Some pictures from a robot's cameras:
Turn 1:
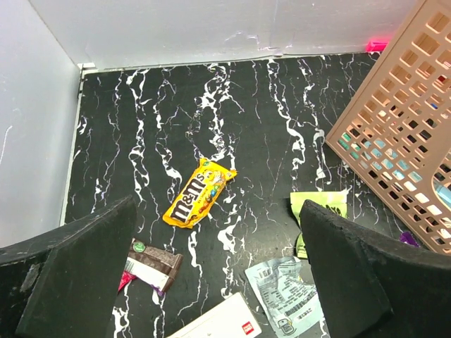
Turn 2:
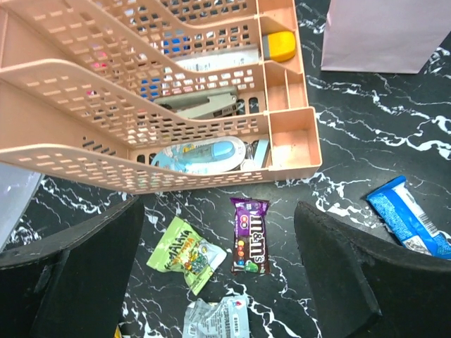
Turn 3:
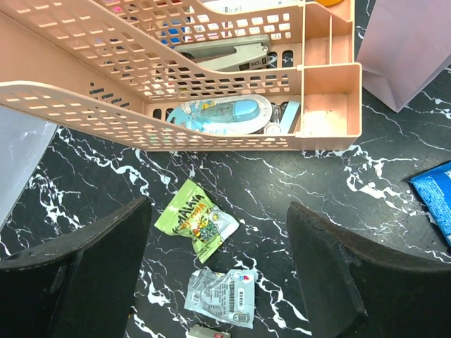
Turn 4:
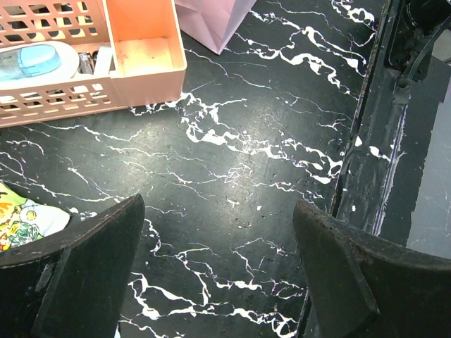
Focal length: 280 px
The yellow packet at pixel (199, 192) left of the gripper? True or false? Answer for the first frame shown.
True
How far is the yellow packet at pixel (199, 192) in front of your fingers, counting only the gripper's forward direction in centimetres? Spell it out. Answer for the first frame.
Sixteen centimetres
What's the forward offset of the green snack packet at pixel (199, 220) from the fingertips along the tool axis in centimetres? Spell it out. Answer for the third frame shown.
Thirteen centimetres
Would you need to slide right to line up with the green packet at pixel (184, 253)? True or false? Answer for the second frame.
False
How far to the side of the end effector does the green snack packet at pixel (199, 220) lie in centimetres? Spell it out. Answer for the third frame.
Left by three centimetres
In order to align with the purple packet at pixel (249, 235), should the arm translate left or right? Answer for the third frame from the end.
Right
